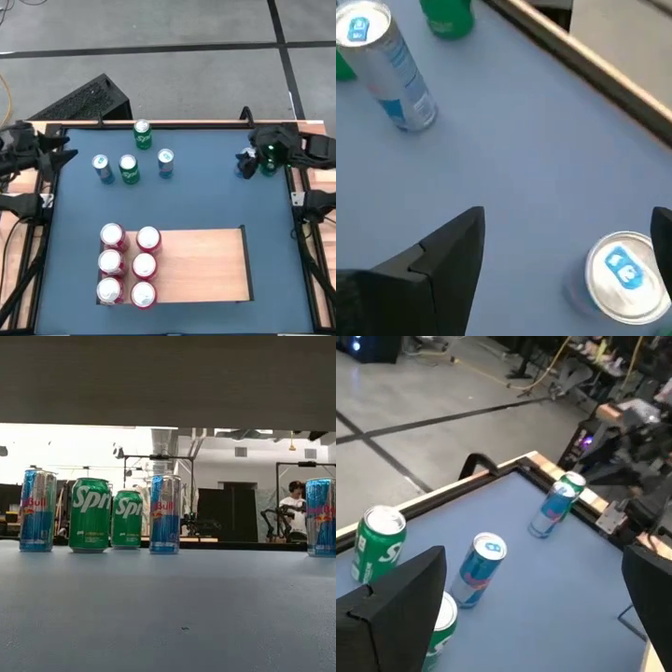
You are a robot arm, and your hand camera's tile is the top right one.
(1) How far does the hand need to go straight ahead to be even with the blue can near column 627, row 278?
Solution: It's 4.6 centimetres.
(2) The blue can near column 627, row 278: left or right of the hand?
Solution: From what I can see, right.
